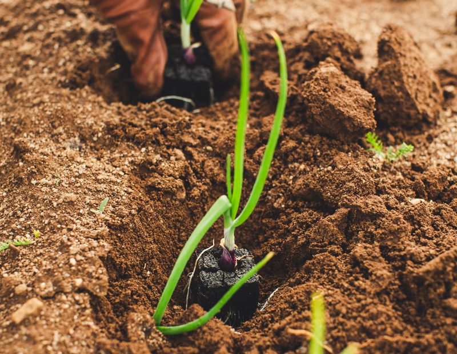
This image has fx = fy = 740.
* **camera-to-spot at (347, 248) distance:** 48.5 cm.
* **camera depth of the small stone at pixel (27, 310):** 44.1 cm.
* **depth to the fern-like seedling at pixel (389, 151):** 53.9 cm.
* **the white stem base at pixel (185, 34) observed depth:** 59.0 cm.
* **the white root at pixel (193, 272) depth:** 50.0 cm.
* **the green shoot at pixel (233, 194) depth:** 44.6 cm.
